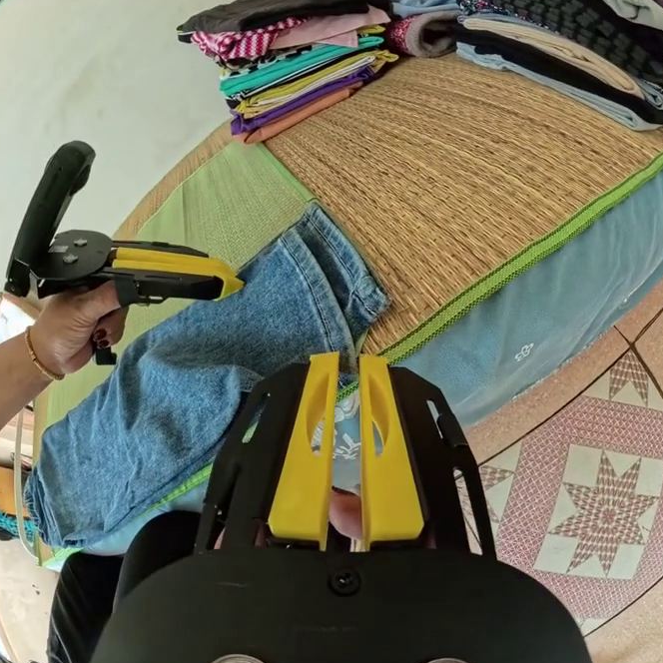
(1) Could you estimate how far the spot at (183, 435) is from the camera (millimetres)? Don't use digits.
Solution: Two hundred eighty-six millimetres
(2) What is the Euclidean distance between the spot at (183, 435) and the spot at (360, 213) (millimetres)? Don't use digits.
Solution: Three hundred thirty-one millimetres
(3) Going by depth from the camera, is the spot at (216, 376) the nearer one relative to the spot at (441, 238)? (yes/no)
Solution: No
